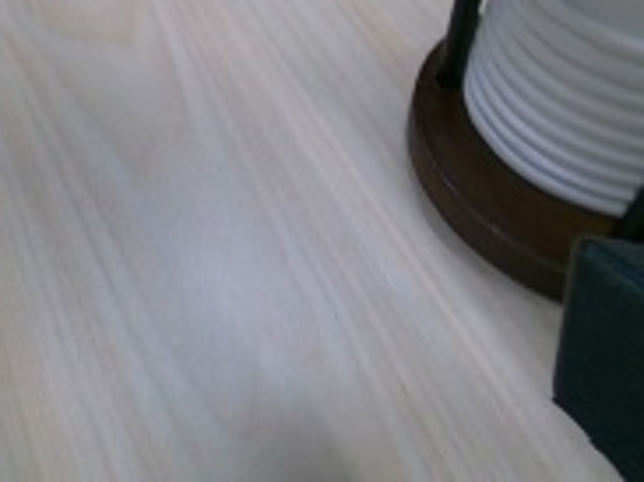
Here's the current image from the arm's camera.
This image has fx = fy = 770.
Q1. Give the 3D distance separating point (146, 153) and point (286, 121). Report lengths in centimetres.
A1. 4.1cm

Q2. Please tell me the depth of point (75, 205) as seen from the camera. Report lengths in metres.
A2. 0.190m

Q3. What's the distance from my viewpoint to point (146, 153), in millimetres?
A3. 204mm

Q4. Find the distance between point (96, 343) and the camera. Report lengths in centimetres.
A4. 16.7cm

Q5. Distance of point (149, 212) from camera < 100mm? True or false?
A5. False

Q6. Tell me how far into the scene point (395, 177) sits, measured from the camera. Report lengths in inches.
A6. 8.1in

